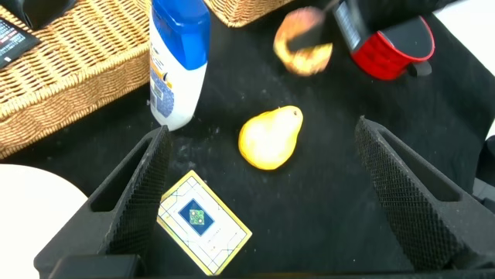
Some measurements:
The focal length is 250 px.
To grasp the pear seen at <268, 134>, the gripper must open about 2.5 inches.
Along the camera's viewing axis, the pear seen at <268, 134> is 11.1 inches out.
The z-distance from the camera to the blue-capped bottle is 6.3 inches.
